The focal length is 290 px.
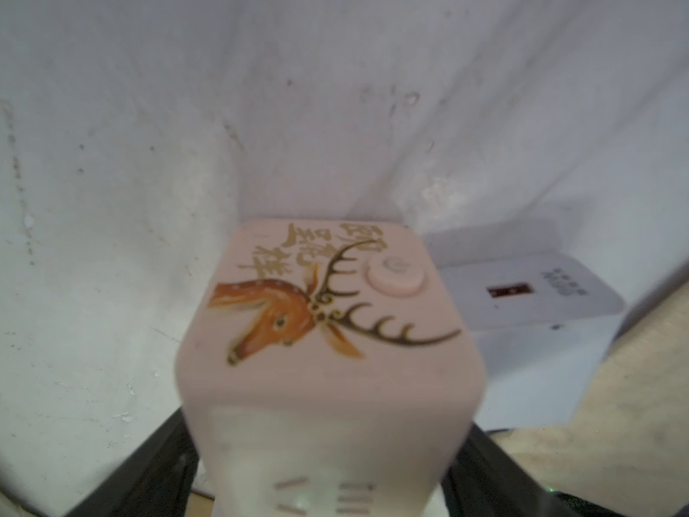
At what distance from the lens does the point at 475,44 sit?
71 millimetres

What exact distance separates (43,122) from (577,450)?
262 millimetres

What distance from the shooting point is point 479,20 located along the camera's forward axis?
0.226 ft

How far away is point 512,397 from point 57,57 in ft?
0.515

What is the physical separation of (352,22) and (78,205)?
9.4cm

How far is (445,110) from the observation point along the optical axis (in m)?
0.078

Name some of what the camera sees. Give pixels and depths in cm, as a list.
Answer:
- pink deer plug [327, 322]: 5.9 cm

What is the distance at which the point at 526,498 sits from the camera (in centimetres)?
6.7

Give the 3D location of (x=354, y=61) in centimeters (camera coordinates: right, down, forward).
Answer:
(0.2, -4.5, 7.1)

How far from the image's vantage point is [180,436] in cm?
8.1

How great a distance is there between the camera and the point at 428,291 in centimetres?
6.8

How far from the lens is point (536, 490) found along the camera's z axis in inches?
2.70

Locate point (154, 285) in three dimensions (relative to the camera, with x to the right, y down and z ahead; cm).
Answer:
(-7.1, 1.0, 10.1)

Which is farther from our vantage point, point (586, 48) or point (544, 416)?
point (544, 416)

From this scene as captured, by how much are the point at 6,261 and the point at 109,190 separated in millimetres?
54

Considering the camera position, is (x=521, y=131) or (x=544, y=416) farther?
(x=544, y=416)

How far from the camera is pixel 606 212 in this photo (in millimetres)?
98
